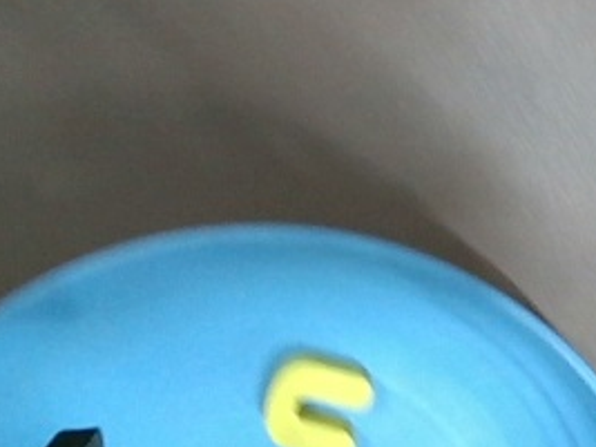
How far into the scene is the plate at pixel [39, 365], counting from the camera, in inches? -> 8.5 in
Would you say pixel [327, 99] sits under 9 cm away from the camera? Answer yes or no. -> no
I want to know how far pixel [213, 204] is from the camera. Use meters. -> 0.218 m
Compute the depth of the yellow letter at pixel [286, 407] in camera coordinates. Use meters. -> 0.221 m
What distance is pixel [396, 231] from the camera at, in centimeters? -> 21.6 cm
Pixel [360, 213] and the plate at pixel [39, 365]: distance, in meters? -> 0.083 m
